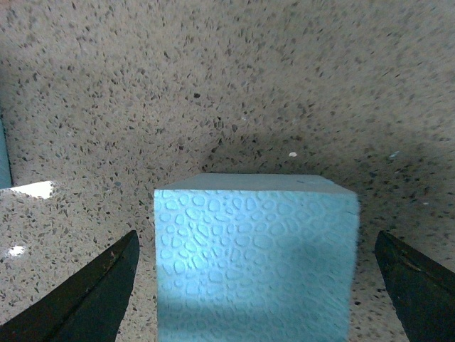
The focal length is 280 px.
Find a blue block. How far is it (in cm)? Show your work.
Position in the image: (257, 249)
Edges: (156, 257), (355, 257)
Size in pixels = 355 − 156 = 199 px
Actual size ≈ 5.2 cm
Distance = focal length × actual size / size in pixels = 280 × 5.2 / 199 = 7.3 cm
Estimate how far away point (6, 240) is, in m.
0.151
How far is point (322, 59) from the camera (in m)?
0.122
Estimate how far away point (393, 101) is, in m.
0.121
